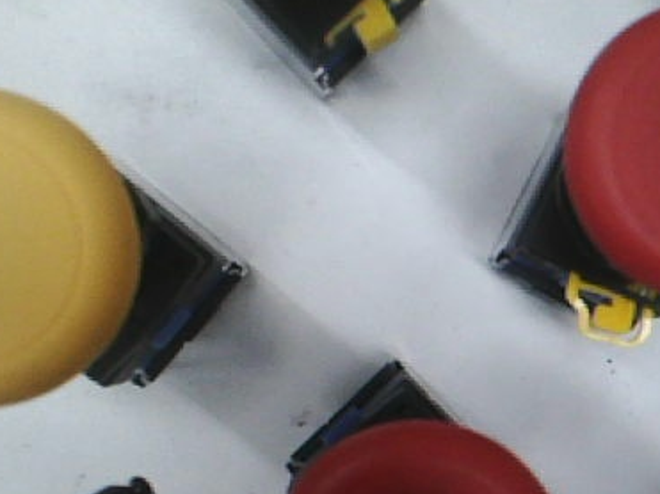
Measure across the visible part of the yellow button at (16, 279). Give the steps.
Actual size ≈ 3.6 cm
Edges: (16, 95), (16, 400)
Size in pixels = 400 - 95 = 305 px
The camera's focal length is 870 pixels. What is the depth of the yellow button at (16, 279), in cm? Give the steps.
Depth = focal length · actual size / size in pixels = 870 · 3.6 / 305 = 10.3 cm
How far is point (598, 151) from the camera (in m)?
0.108
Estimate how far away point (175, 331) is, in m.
0.151
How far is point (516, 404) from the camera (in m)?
0.184
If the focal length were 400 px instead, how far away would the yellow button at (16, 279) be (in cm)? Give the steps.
Depth = focal length · actual size / size in pixels = 400 · 3.6 / 305 = 4.7 cm
